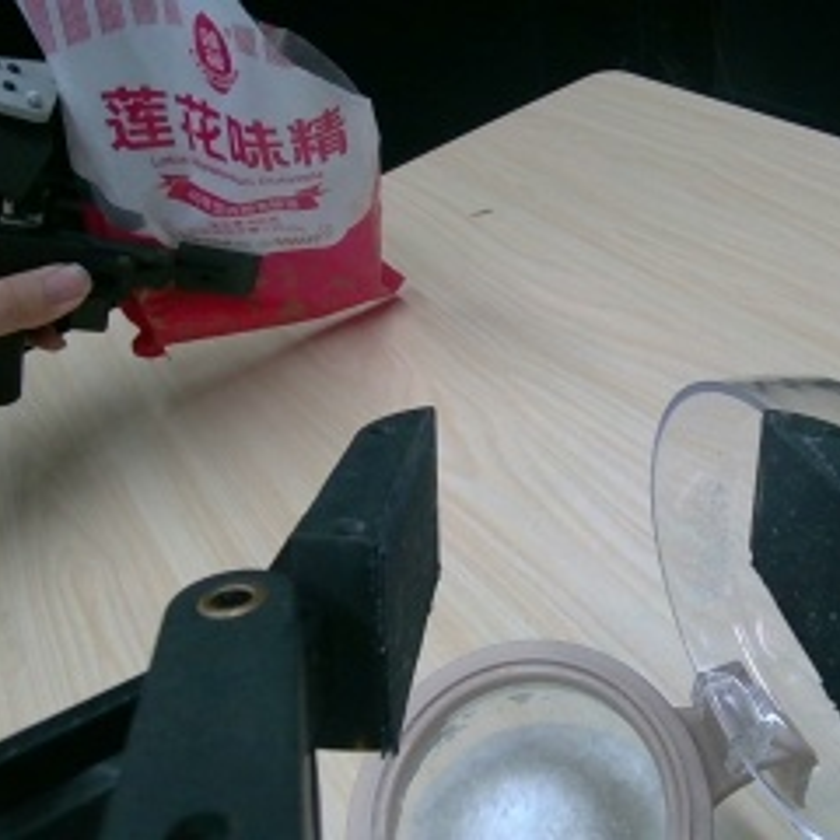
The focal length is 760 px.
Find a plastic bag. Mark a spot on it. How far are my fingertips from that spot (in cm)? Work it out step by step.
Where the fingertips would meet: pixel (594, 463), depth ≈ 11.2 cm
Plastic bag: pixel (222, 145), depth ≈ 33.4 cm
Forward = object depth - fingertip depth = 33.4 - 11.2 = 22.2 cm
Right of the fingertips ≈ -14.6 cm
Down from the fingertips ≈ -12.7 cm
Straight-line distance = sqrt(forward^2 + right^2 + down^2) = sqrt(22.2^2 + (-14.6)^2 + (-12.7)^2) = 29.4 cm
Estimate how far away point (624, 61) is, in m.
1.441
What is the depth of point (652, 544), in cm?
31.4
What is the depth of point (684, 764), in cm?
16.5
